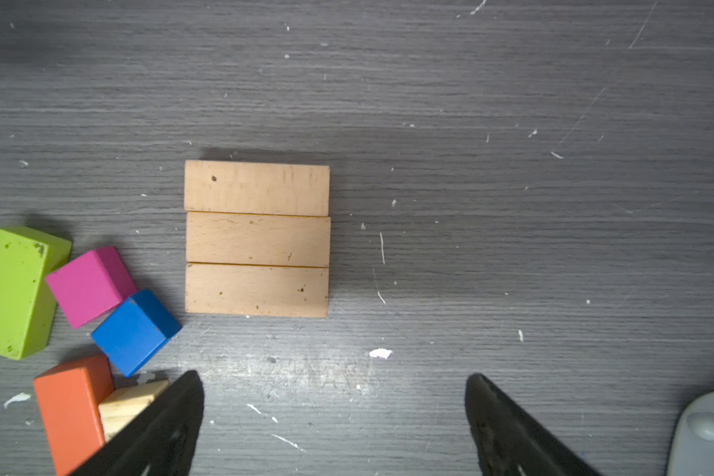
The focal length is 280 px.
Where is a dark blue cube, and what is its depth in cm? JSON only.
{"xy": [139, 327], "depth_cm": 14.8}
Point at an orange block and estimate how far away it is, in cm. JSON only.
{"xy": [75, 385], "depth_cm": 14.9}
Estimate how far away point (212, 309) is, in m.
0.15
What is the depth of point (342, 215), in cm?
15.8
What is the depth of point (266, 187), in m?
0.14
